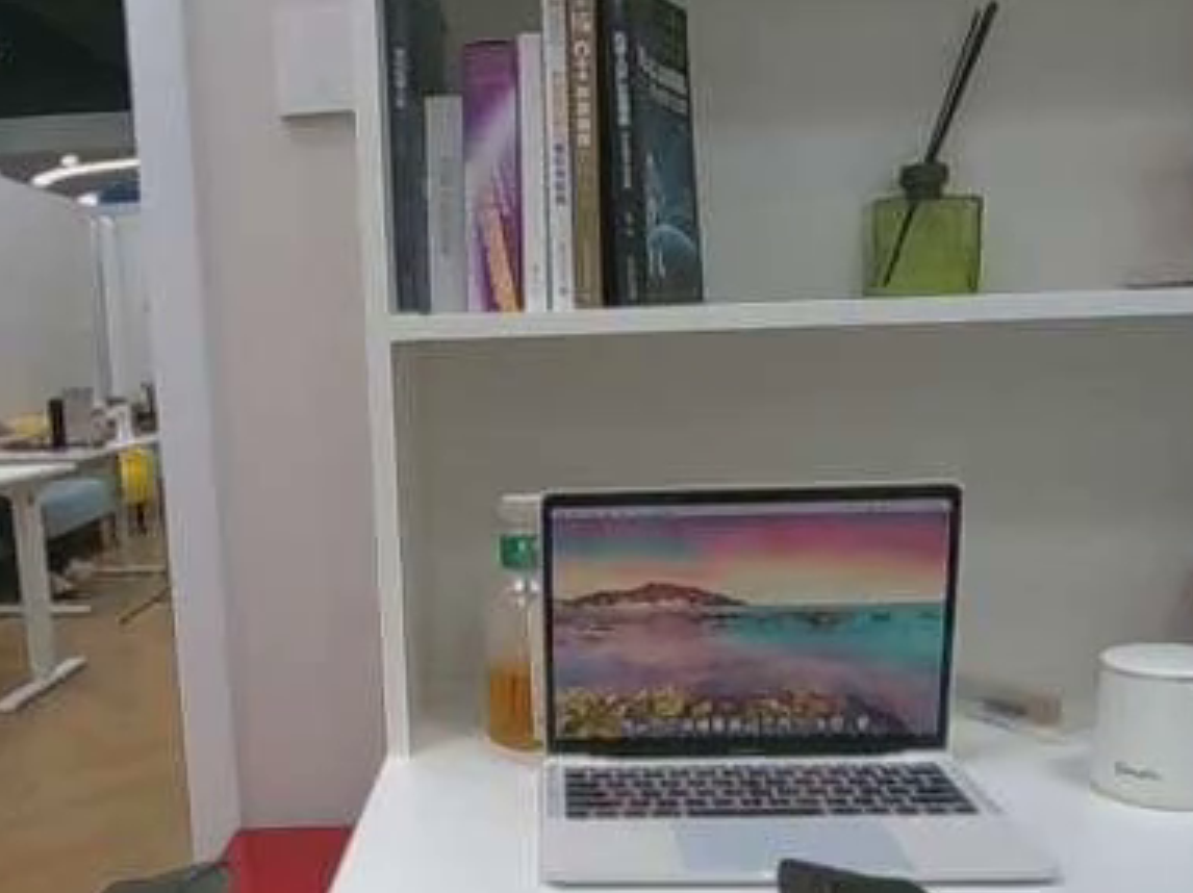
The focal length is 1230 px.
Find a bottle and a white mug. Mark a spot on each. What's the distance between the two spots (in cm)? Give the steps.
Bottle: pixel (929, 226), depth ≈ 18.1 cm
White mug: pixel (1172, 704), depth ≈ 14.2 cm
Offset in the image plane ≈ 6.9 cm
Depth offset = 18.1 − 14.2 = 3.9 cm
Distance = √(offset in the image plane² + depth offset²) = √(6.9² + 3.9²) = 7.9 cm
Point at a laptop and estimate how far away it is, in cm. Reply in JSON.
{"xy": [747, 641], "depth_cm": 16.4}
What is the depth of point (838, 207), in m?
0.19
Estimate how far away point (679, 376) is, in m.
0.19
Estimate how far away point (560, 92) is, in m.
0.16
